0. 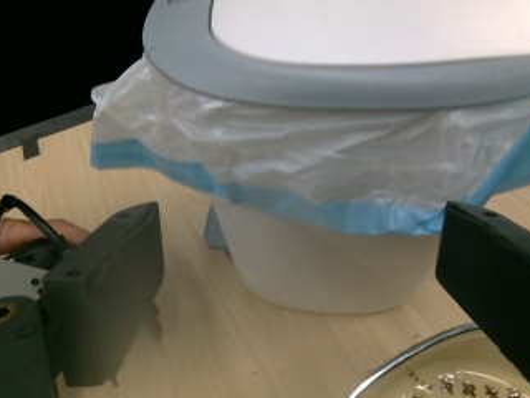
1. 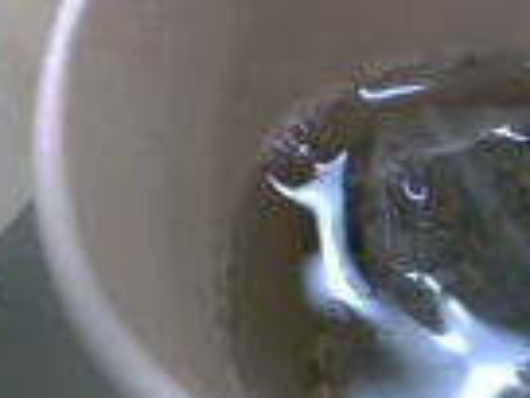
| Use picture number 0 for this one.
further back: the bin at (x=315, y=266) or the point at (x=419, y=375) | bin at (x=315, y=266) |
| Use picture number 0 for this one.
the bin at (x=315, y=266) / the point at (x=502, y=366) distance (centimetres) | 11.9 |
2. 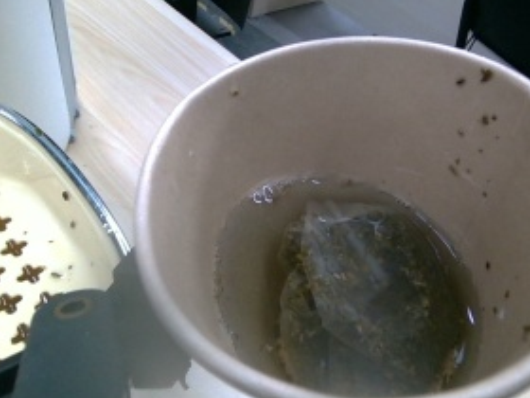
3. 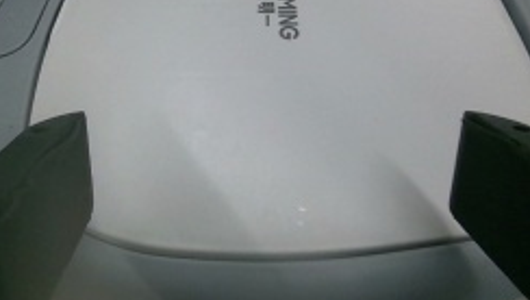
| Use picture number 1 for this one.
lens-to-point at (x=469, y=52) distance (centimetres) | 11.0 |
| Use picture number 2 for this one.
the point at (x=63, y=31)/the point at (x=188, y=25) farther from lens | point at (x=188, y=25) |
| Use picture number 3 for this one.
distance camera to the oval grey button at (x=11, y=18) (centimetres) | 15.5 |
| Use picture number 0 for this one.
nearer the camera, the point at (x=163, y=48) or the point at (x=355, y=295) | point at (x=163, y=48) |
